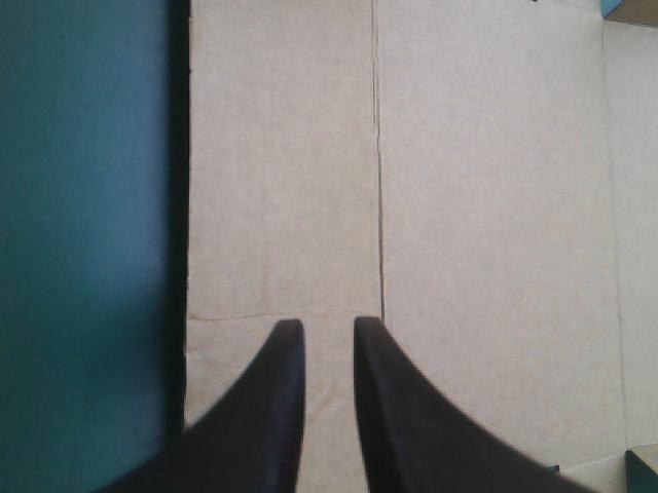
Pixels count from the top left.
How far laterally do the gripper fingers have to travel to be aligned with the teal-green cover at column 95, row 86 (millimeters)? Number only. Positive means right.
-84
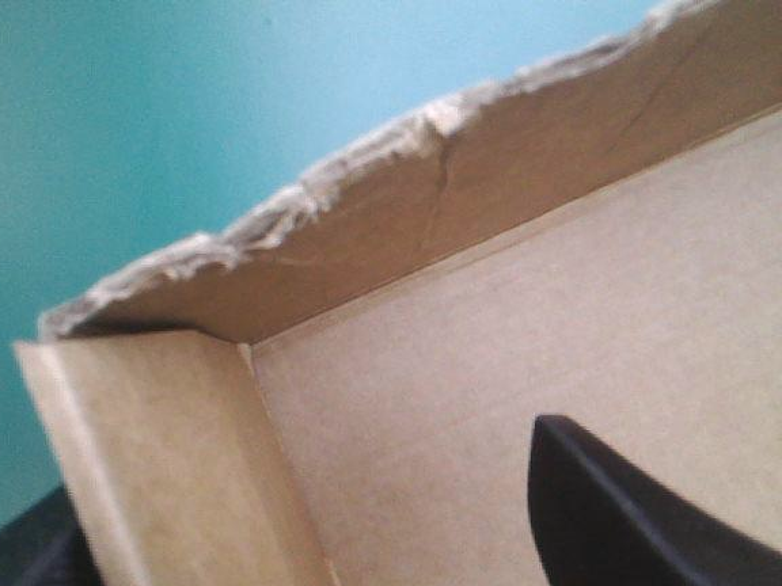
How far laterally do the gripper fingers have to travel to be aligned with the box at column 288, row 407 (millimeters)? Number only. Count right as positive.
-15
